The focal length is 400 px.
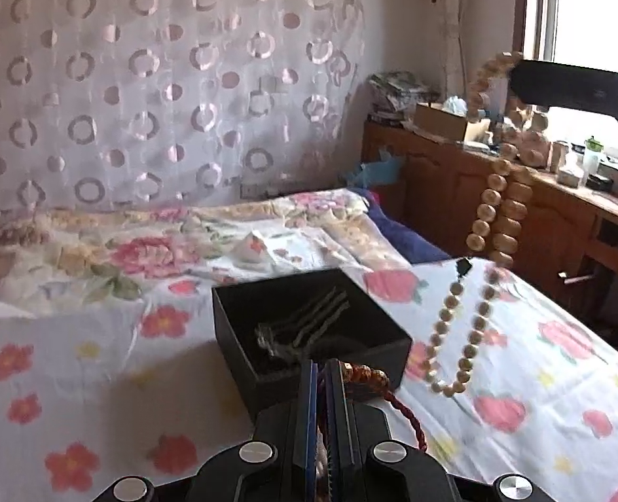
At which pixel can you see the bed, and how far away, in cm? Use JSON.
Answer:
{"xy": [550, 415], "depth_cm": 28.7}

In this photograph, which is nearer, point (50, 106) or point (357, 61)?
point (50, 106)

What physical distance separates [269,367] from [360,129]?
220.5cm

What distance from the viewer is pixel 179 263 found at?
3.503 ft

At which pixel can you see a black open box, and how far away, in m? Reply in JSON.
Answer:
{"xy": [314, 334], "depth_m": 0.358}

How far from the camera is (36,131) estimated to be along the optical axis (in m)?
1.602

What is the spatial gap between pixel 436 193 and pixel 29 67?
2.111 m

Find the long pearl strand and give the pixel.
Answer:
(494, 213)

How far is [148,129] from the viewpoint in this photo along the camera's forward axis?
1.871m

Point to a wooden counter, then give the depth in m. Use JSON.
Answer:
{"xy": [550, 194], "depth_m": 1.307}

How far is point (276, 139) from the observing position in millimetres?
2163

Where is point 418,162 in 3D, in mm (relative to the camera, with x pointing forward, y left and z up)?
(1972, -552, 455)

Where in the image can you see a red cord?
(413,422)

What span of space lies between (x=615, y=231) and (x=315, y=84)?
1.661m

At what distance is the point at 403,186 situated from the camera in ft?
6.741

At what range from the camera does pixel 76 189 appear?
1.818 meters

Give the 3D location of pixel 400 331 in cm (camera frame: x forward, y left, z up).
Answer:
(30.7, -7.2, -6.3)

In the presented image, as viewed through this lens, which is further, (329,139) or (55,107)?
(329,139)

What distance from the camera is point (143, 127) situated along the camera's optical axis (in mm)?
1852

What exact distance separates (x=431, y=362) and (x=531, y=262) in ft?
4.340

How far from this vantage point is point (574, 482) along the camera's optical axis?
0.722 ft

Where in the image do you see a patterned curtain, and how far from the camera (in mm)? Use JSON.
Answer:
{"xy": [152, 89], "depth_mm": 1793}

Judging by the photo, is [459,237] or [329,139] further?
[329,139]
